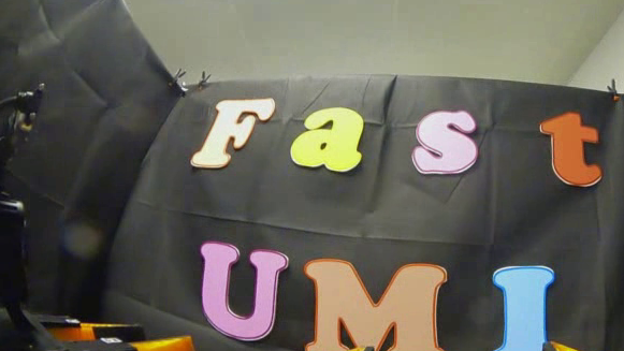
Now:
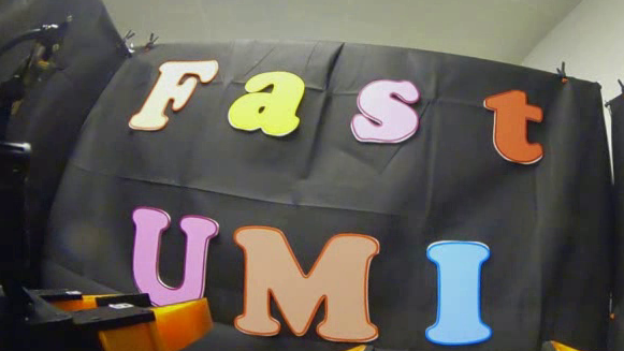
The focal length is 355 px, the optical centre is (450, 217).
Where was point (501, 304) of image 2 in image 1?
[566, 325]
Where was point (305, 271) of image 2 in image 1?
[374, 300]
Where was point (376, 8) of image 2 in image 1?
[423, 36]
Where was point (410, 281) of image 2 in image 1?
[478, 307]
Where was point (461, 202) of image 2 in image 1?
[524, 228]
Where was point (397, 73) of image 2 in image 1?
[453, 103]
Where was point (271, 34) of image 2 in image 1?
[324, 69]
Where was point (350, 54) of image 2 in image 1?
[404, 86]
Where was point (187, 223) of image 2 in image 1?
[256, 257]
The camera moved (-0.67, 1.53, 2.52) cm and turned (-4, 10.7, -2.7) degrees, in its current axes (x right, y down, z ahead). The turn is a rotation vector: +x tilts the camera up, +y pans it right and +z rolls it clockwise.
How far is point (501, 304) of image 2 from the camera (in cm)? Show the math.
Match in image 1: (566, 325)
Lens distortion: too large to triangulate
Depth ≈ 83.6 cm
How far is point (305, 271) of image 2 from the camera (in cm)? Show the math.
Match in image 1: (374, 300)
Lens distortion: too large to triangulate
Depth ≈ 76.2 cm
